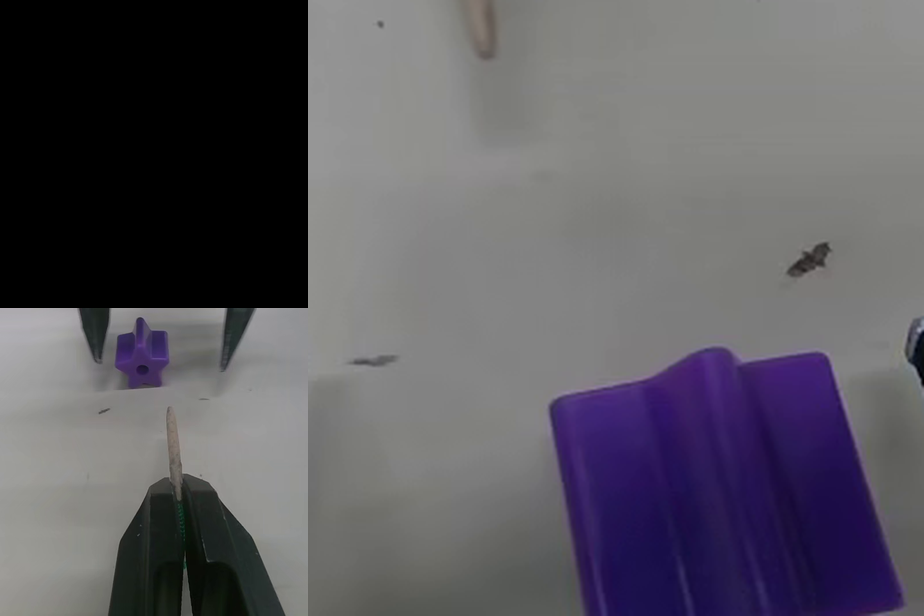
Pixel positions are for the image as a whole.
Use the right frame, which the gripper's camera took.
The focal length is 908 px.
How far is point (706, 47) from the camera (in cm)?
12.9
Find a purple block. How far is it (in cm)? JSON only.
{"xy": [721, 499], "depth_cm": 8.6}
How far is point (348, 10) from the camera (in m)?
0.131
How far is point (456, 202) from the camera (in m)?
0.121
